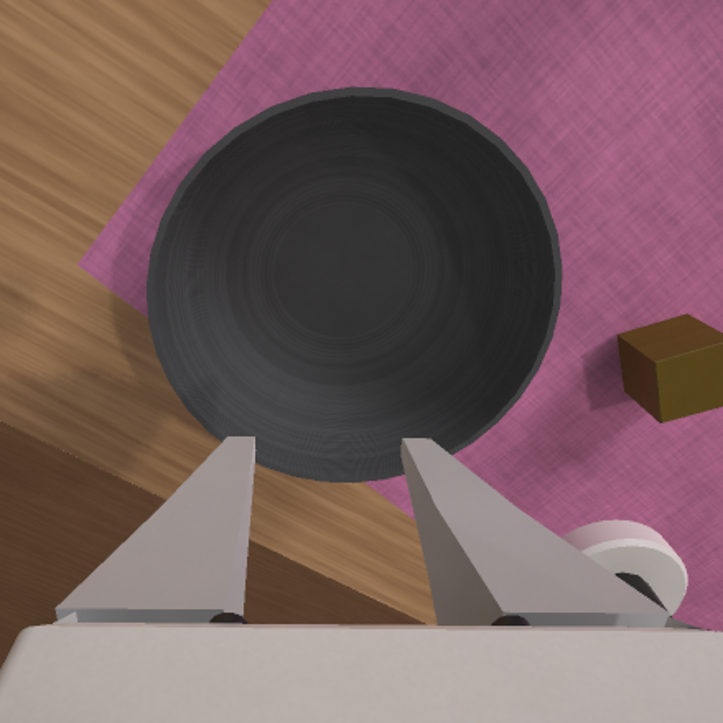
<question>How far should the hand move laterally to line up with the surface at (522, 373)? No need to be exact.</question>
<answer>Around 9 centimeters to the right.</answer>
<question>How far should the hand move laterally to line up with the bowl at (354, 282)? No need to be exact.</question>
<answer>Around 2 centimeters to the right.</answer>
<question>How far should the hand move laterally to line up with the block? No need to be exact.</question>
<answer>Around 18 centimeters to the right.</answer>
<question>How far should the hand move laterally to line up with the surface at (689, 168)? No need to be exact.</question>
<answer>Around 18 centimeters to the right.</answer>
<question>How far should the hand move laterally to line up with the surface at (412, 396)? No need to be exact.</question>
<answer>Around 5 centimeters to the right.</answer>
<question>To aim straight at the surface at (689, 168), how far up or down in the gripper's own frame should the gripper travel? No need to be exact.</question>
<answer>Jog 5 centimeters up.</answer>
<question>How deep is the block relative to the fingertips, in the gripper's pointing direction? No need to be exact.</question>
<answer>Still 13 centimeters.</answer>
